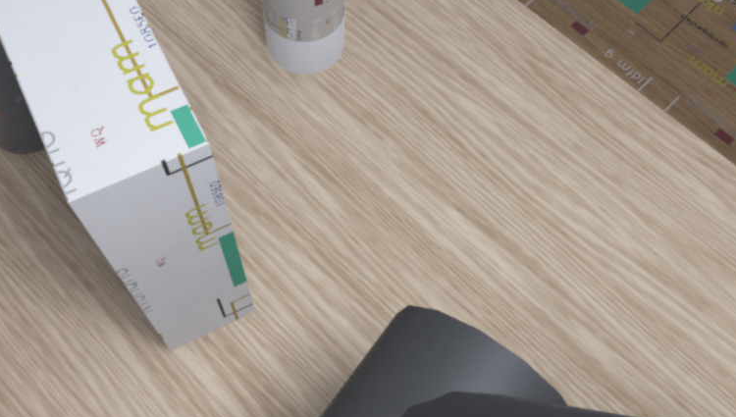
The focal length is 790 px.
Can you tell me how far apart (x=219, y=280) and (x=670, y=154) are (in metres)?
0.349

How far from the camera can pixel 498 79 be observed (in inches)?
23.98

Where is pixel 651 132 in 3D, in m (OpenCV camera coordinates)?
(0.213, -0.057, 0.595)

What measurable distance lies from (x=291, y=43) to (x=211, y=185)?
9.67 inches

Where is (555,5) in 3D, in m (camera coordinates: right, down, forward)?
(0.338, -0.366, 1.424)

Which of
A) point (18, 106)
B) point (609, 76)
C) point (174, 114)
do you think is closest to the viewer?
point (174, 114)

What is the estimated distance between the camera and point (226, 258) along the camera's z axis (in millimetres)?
426

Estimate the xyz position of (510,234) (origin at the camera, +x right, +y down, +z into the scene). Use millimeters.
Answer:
(100, 19, 554)

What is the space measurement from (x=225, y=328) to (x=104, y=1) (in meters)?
0.240

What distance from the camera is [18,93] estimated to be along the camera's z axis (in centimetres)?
50.4

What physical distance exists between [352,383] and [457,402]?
0.180ft

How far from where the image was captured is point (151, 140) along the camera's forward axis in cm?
31.9

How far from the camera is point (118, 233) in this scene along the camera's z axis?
346 millimetres

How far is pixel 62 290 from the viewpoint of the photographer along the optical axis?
1.712 feet

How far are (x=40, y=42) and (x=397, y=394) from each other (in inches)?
8.30

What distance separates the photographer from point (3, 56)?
474 millimetres

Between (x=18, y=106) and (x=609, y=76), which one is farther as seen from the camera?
(x=609, y=76)

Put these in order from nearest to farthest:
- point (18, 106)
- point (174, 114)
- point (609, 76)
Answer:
point (174, 114) < point (18, 106) < point (609, 76)

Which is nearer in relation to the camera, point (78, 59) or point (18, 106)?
point (78, 59)

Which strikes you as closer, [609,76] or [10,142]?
[10,142]

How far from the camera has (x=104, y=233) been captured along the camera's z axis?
0.340 m

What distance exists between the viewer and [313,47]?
22.64 inches

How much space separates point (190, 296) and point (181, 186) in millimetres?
125
